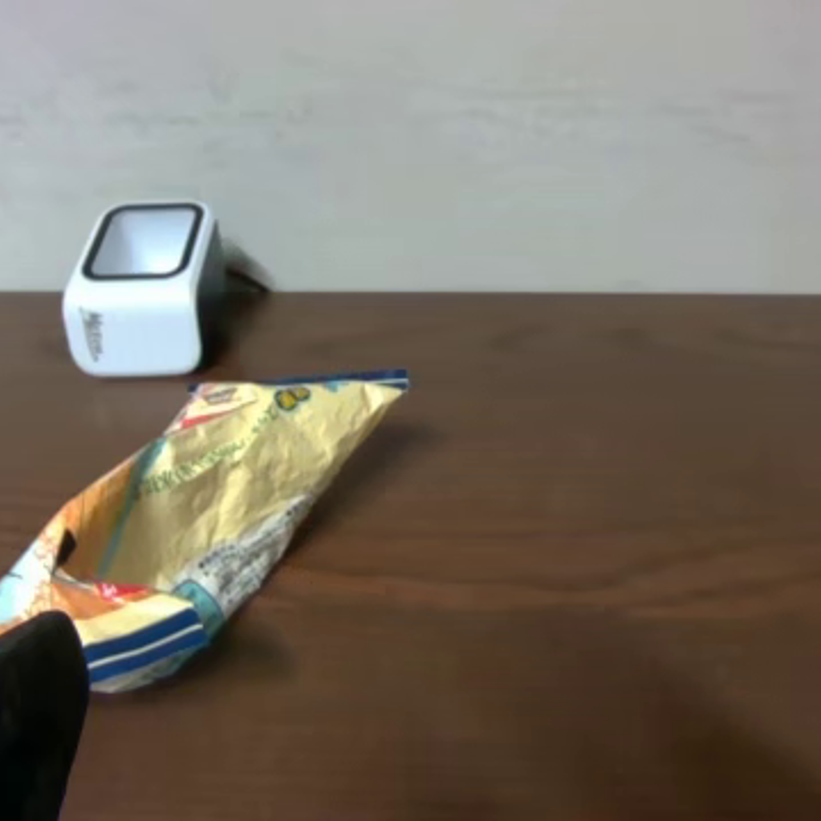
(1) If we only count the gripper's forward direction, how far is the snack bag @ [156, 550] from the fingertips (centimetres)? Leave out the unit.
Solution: 19
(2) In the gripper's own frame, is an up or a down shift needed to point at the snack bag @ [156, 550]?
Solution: down
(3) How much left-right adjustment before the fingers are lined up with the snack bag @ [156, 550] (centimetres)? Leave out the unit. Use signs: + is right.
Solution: -13
